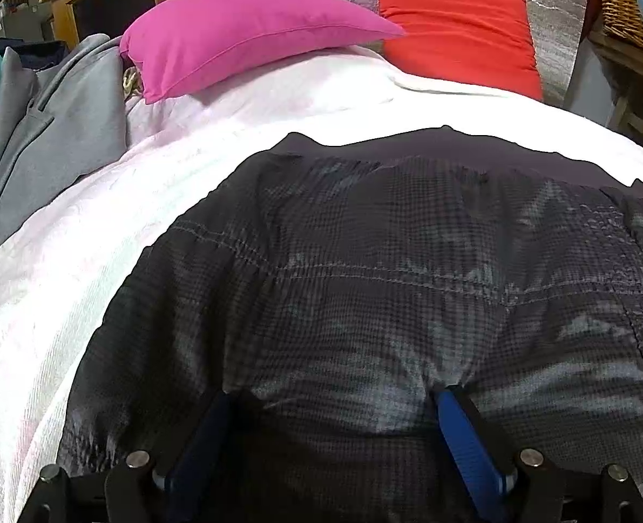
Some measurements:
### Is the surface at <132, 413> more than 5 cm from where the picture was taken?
Yep

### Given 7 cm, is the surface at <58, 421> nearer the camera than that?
Nope

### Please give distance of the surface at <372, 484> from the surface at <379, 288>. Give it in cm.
7.5 cm

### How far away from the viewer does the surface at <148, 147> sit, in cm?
41.5 cm

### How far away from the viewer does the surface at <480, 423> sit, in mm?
77 mm

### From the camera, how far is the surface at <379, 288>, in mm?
134 mm

